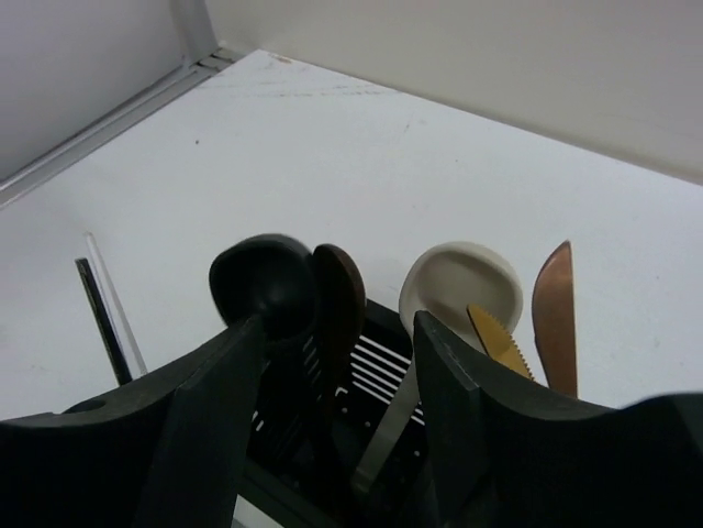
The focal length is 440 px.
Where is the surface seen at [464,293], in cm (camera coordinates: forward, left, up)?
(16.0, -4.1, -1.0)

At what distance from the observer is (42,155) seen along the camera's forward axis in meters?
0.58

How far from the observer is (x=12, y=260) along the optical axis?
40.0cm

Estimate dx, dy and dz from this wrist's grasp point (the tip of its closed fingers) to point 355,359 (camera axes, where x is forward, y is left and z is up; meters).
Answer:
(0.080, -0.006, -0.029)

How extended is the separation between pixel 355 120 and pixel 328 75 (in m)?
0.12

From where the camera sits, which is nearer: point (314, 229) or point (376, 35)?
point (314, 229)

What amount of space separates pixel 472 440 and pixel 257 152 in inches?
18.11

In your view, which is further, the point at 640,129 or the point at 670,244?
the point at 640,129

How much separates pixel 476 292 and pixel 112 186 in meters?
0.44

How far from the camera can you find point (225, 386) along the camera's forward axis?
0.332 ft

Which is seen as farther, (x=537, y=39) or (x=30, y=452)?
(x=537, y=39)

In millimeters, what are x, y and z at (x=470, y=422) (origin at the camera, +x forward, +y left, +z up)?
(74, -20, -26)

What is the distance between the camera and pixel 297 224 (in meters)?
0.41

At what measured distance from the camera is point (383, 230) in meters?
0.40

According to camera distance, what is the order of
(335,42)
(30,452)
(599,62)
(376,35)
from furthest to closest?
(335,42)
(376,35)
(599,62)
(30,452)

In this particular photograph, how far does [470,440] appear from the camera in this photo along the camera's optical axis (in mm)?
74

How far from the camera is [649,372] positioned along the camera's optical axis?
1.012ft

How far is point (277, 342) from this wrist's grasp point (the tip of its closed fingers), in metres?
0.04

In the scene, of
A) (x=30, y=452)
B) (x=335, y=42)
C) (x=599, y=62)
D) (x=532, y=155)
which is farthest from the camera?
(x=335, y=42)

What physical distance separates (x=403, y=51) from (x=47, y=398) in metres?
0.49

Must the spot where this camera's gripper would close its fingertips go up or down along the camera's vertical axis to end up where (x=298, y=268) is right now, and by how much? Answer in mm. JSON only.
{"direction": "up", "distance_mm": 18}

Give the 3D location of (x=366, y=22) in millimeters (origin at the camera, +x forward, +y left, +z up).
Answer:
(515, -15, 292)

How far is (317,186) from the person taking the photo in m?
0.45

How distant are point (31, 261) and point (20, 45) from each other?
0.30 m

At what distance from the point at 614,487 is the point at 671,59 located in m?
0.47

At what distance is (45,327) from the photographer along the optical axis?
35.3cm

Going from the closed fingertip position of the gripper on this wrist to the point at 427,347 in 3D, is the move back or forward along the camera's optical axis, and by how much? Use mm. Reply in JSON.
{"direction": "back", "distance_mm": 34}
